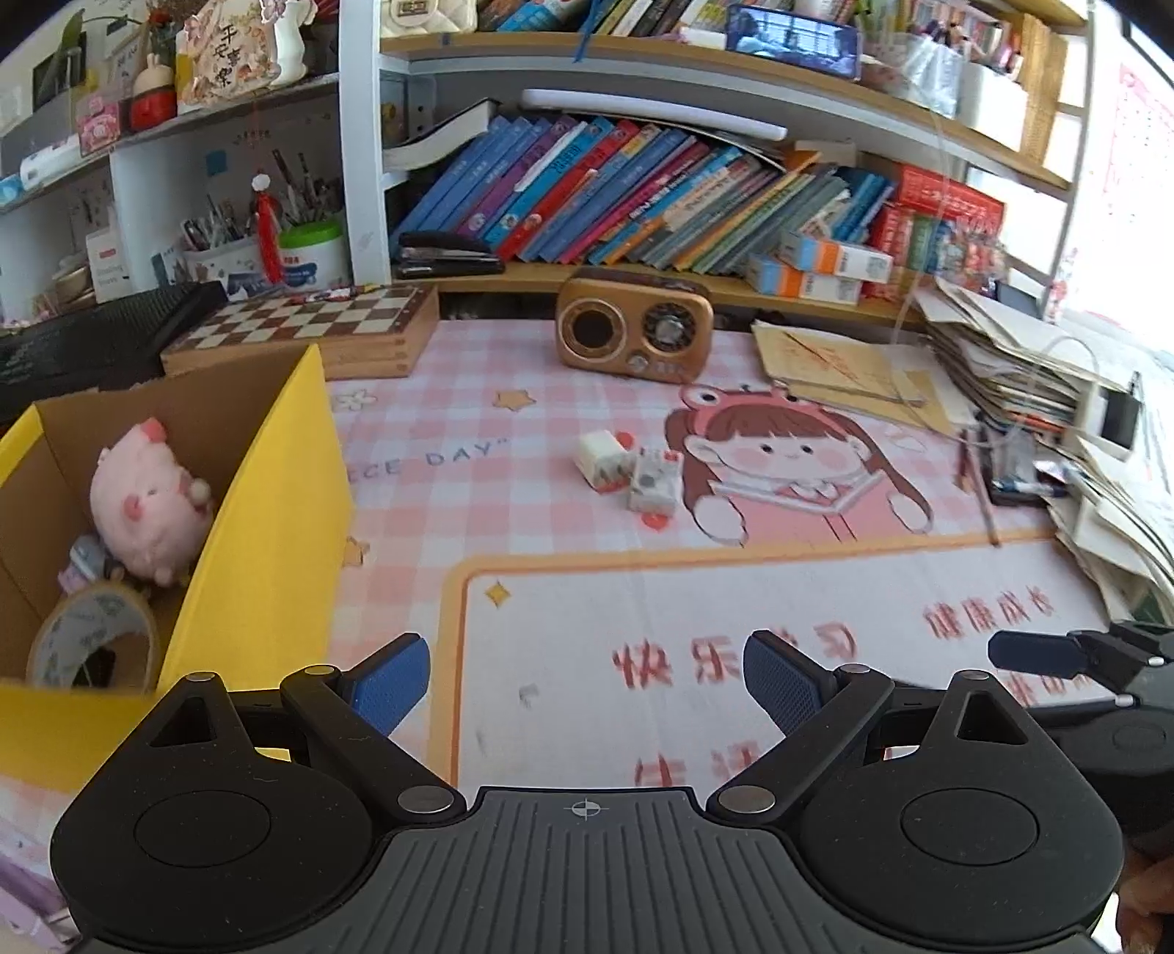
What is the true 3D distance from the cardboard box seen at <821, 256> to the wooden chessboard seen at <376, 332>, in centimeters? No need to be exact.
about 51 cm
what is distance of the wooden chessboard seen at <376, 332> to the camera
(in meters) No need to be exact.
about 0.44 m
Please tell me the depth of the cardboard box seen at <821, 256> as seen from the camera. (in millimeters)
about 569 mm
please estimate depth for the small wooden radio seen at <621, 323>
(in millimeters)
about 450 mm
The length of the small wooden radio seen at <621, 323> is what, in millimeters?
about 137 mm
